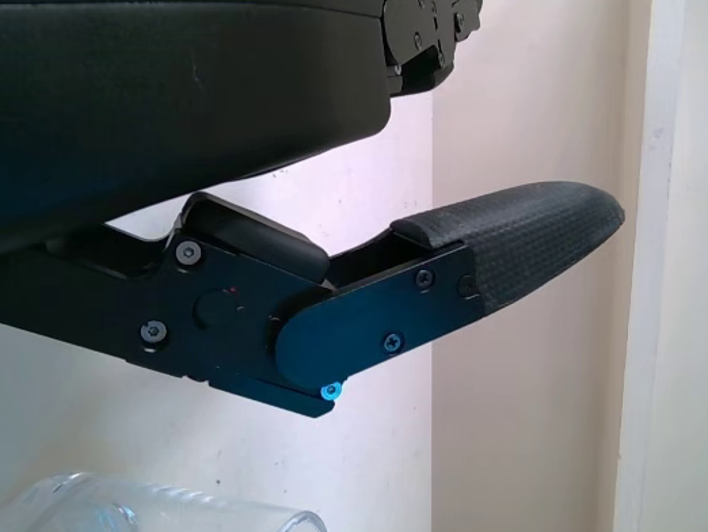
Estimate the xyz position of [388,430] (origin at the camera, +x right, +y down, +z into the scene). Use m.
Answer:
(0.028, 0.135, 0.445)

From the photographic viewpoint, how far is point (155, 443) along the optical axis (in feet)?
0.640

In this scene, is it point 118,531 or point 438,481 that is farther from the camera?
point 438,481

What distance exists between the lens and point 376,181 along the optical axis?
416mm

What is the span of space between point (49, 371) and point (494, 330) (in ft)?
1.785

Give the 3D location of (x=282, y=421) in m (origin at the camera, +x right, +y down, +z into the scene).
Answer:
(-0.037, 0.080, 0.279)

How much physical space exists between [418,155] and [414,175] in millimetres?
24

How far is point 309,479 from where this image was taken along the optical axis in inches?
12.13

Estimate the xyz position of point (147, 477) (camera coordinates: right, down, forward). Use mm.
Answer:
(-74, 76, 192)

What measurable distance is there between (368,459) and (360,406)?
4.7cm

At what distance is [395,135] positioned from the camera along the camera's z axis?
0.461 meters

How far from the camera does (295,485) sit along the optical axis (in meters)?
0.291

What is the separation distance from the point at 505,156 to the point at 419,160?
0.116 meters

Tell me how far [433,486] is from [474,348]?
0.618 feet

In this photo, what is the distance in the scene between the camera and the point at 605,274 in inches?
22.70

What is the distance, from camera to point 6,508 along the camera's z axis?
14.0 cm

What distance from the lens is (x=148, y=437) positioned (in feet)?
0.630

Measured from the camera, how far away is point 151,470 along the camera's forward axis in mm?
192

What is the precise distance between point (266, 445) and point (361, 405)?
0.133 meters
